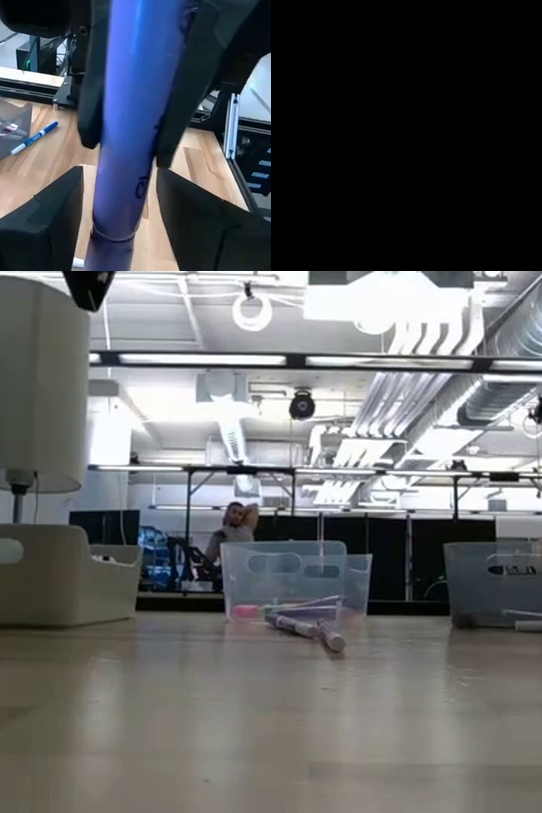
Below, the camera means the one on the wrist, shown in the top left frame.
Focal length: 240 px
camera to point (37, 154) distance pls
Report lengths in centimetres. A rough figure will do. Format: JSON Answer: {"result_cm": 46}
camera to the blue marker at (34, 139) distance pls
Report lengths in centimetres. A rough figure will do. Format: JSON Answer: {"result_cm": 49}
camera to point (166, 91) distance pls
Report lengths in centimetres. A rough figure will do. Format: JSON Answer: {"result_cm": 7}
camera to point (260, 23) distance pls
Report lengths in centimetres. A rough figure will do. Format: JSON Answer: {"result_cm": 10}
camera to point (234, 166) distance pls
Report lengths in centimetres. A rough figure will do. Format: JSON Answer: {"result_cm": 57}
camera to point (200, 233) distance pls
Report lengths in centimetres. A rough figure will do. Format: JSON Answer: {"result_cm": 7}
